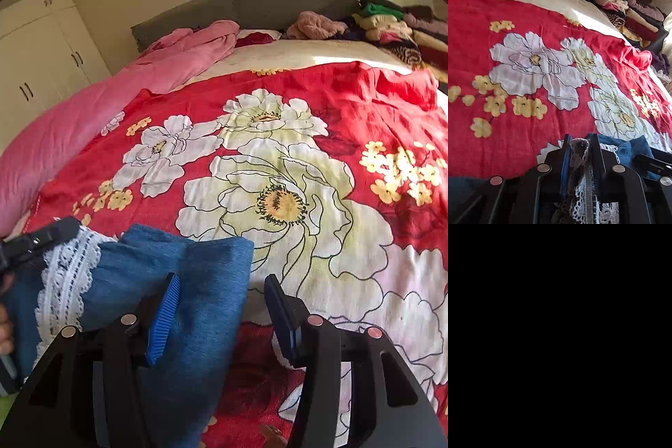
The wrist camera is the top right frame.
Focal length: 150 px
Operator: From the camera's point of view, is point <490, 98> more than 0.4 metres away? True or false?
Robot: false
